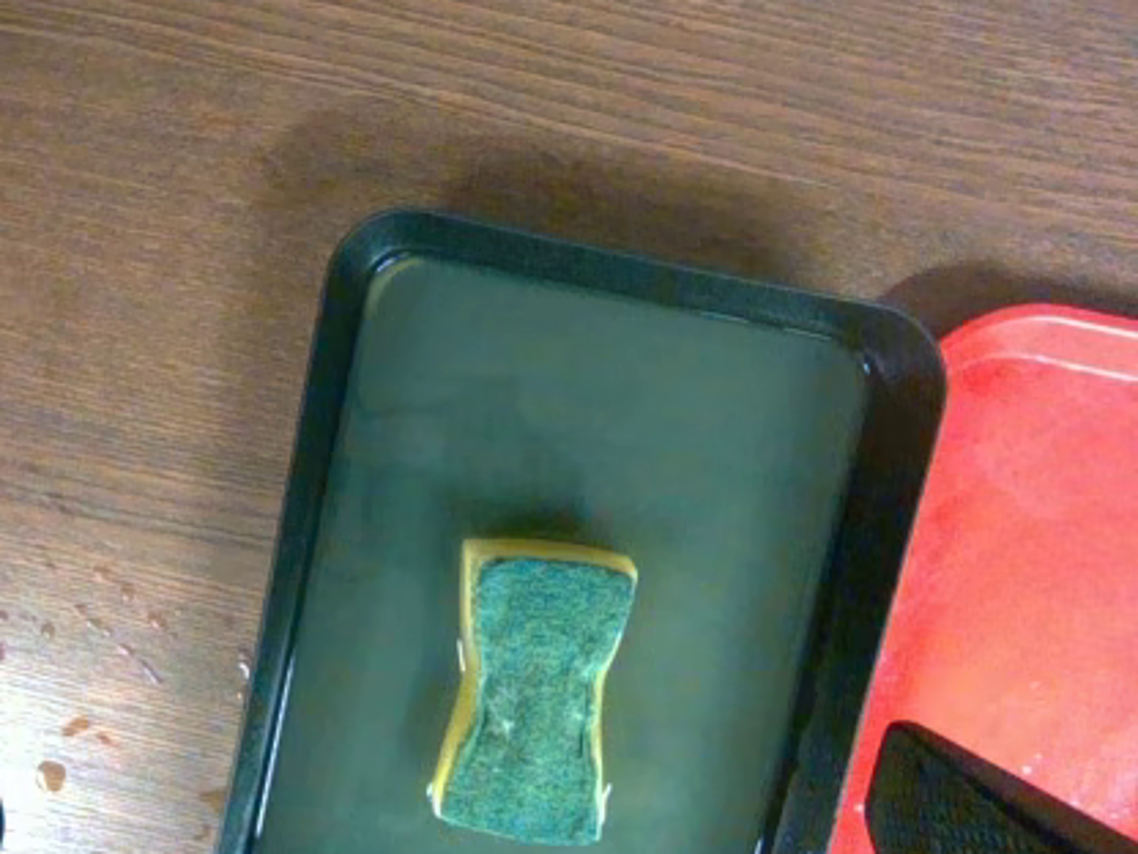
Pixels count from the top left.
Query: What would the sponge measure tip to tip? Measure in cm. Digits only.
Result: 9.7
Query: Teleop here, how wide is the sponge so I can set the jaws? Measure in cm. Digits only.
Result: 4.5
